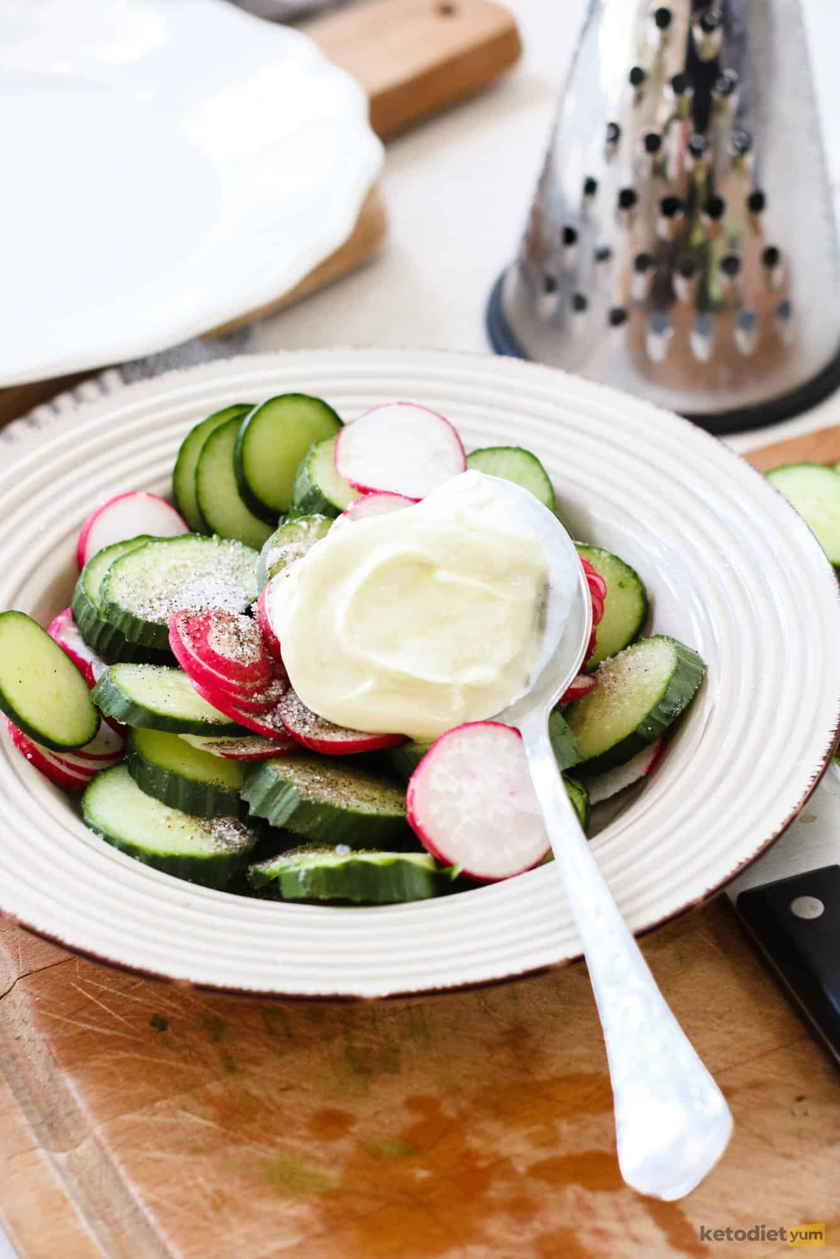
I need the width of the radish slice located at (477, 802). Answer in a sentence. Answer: The true width of the radish slice located at (477, 802) is 1.4 in.
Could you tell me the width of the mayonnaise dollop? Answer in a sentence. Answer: The true width of the mayonnaise dollop is 2.2 in.
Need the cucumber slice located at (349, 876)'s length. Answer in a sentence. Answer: End to end, the cucumber slice located at (349, 876) spans about 1.7 in.
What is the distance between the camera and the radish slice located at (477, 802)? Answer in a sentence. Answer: From the lens, the radish slice located at (477, 802) is about 16.6 in away.
